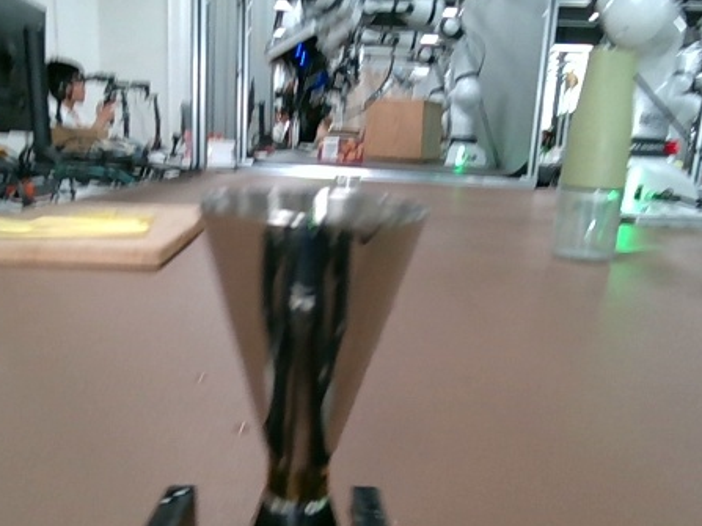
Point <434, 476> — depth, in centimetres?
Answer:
23.8 centimetres
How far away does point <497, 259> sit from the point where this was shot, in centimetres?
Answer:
70.4 centimetres
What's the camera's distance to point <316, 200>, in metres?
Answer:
0.122 metres
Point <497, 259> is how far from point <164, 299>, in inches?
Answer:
15.6 inches
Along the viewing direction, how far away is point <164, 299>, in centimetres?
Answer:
45.9 centimetres
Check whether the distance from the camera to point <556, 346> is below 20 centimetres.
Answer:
no
